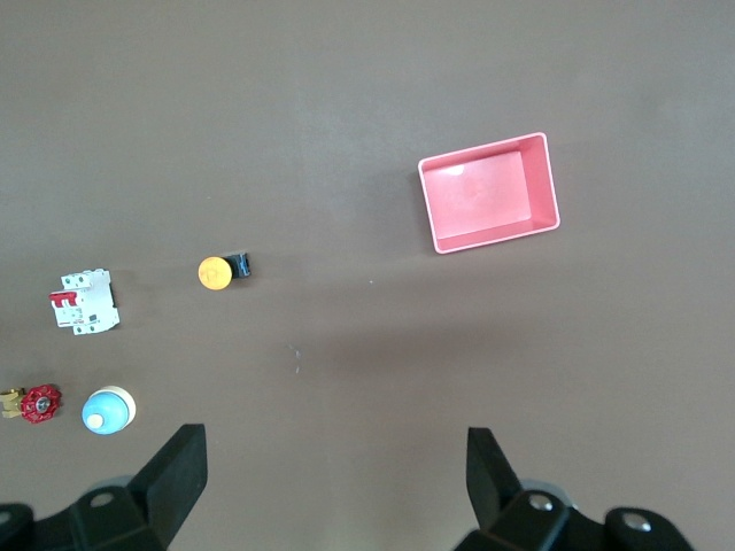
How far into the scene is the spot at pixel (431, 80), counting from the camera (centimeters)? Around 54.9 cm
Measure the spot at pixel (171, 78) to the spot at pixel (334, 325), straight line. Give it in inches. Around 14.9 in
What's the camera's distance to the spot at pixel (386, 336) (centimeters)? Around 60.1 cm
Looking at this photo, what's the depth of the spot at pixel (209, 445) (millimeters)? Around 635 mm
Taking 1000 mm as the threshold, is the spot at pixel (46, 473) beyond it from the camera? No
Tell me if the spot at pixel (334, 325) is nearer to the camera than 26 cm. No
